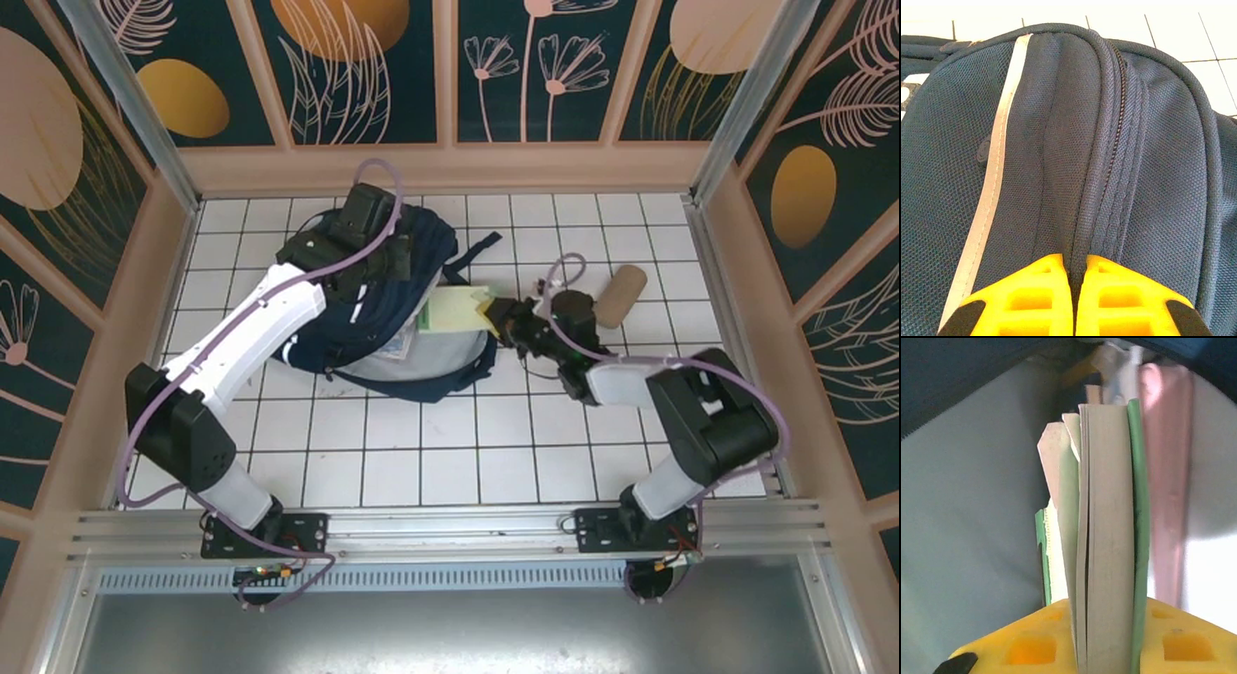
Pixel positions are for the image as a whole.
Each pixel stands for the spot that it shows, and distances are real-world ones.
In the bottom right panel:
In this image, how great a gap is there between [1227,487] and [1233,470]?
0.013 meters

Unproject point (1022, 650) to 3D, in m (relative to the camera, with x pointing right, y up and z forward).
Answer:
(-0.010, -0.031, 0.072)

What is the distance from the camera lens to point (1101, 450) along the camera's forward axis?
0.238 ft

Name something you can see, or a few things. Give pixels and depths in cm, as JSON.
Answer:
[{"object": "book", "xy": [1104, 544], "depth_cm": 6.8}]

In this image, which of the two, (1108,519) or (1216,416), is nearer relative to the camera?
(1108,519)

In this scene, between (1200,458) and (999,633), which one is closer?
(999,633)

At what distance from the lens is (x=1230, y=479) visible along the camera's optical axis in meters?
0.212

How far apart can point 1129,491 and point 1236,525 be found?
0.172 metres

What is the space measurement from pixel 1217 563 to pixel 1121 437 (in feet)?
0.647

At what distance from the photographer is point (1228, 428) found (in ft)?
0.693

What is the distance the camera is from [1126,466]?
0.073m

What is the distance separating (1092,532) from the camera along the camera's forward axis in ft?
0.222

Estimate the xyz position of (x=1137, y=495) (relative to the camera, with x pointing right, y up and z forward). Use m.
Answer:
(0.015, 0.002, 0.073)

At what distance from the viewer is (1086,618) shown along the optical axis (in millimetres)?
65

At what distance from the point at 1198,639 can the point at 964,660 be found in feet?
0.154

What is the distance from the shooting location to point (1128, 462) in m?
0.074

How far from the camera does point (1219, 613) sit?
0.239m

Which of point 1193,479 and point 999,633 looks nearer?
point 999,633
